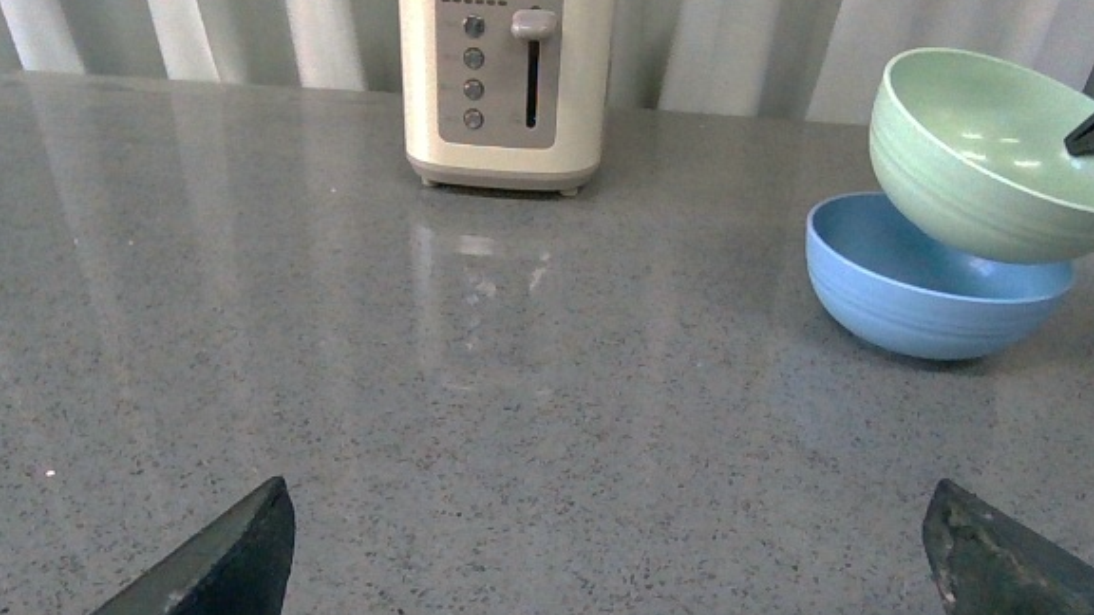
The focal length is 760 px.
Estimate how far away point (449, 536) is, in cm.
28.6
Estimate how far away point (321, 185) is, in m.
0.595
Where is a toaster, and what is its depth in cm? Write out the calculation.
Position in the image: (502, 52)
Endpoints: (402, 40), (608, 55)
Span in the image = sqrt((608 - 402)^2 + (55 - 40)^2) = 207 px
Actual span: about 14.1 cm
Distance from the camera = focal length * actual span / span in the image = 760 * 14.1 / 207 = 51.8 cm
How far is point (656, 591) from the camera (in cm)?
26.8
